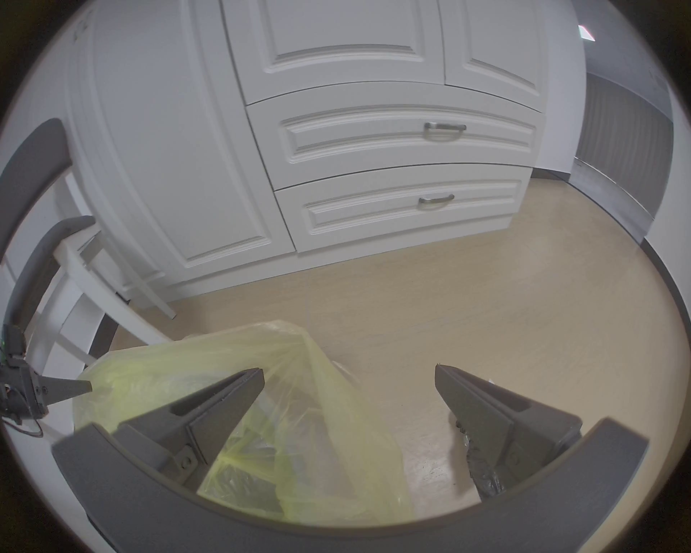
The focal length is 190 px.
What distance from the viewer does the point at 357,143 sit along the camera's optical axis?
331mm

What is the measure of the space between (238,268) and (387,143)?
0.520 metres

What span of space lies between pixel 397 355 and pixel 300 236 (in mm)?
369

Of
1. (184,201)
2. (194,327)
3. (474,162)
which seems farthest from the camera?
(194,327)

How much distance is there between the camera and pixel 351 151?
343 millimetres

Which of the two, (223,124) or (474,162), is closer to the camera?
(223,124)

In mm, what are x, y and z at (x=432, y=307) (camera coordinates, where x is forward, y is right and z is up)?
(431, 214, -73)

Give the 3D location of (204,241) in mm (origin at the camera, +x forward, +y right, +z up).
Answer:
(423, -379, 96)

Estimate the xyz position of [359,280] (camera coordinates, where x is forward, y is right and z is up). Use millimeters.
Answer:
(521, 39, -9)

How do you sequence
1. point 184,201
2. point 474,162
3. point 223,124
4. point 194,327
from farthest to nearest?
point 194,327, point 474,162, point 184,201, point 223,124

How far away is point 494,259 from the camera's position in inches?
19.73

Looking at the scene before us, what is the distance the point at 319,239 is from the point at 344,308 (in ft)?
0.637

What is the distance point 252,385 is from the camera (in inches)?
3.04

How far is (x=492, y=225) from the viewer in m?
0.563

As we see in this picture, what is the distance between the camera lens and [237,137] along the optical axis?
0.276 metres

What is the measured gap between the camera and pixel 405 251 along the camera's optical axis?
1.882ft

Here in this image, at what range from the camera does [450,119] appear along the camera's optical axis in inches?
11.86

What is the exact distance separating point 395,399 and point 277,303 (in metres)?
0.382

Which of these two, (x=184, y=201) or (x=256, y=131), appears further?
(x=184, y=201)

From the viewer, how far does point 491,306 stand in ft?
1.315

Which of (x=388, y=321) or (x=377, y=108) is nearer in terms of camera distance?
(x=377, y=108)

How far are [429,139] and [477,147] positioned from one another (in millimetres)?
151

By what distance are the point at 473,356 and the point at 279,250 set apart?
54.1 centimetres
